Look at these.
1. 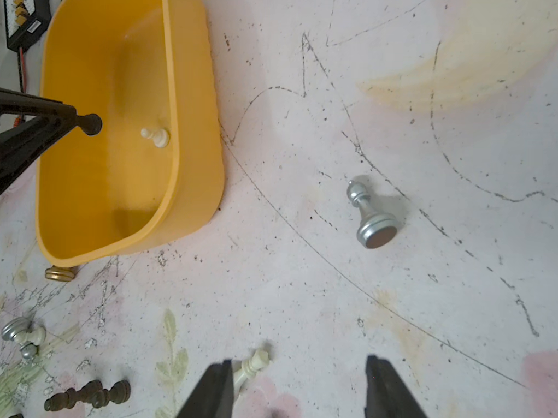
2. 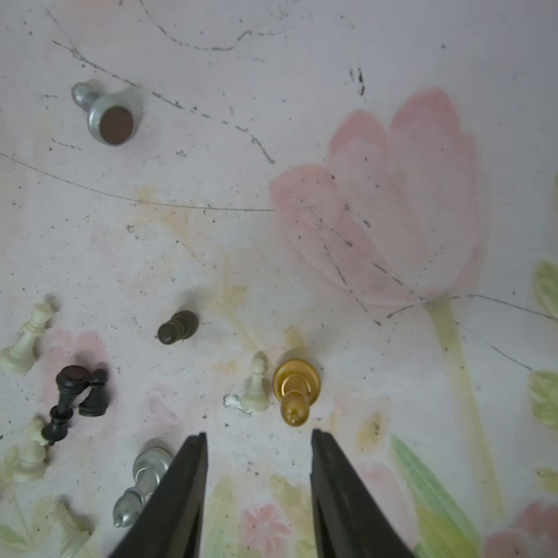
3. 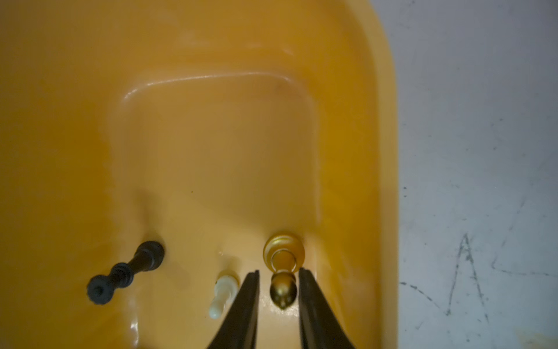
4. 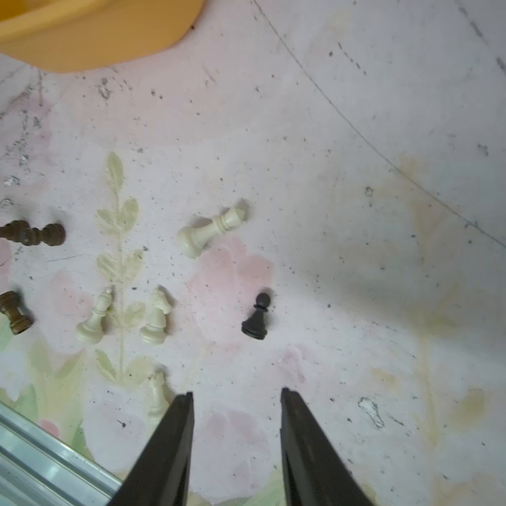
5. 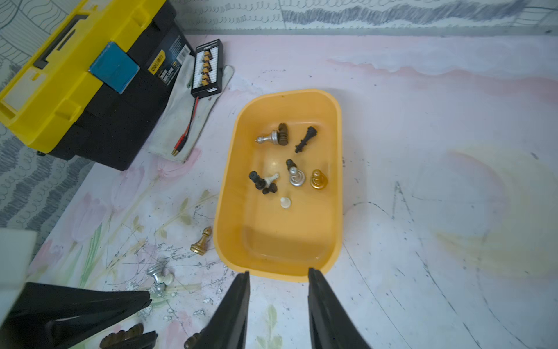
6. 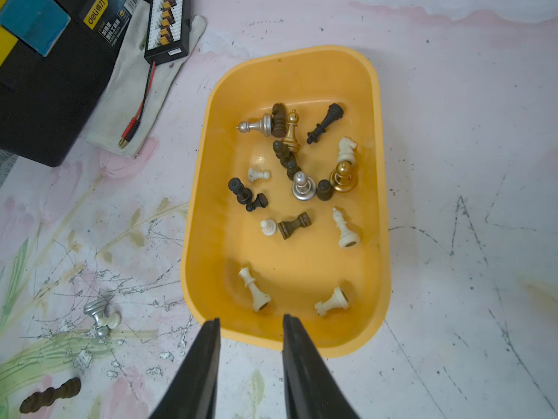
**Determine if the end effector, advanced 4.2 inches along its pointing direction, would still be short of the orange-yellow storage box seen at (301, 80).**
yes

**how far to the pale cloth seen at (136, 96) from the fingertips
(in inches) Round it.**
about 15 inches

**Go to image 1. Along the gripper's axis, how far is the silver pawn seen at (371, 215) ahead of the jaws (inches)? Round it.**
about 5 inches

